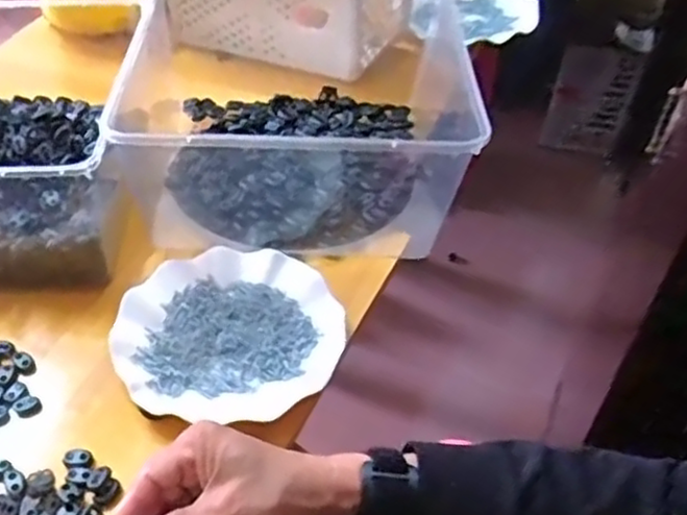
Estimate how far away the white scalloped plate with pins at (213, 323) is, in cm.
60.5
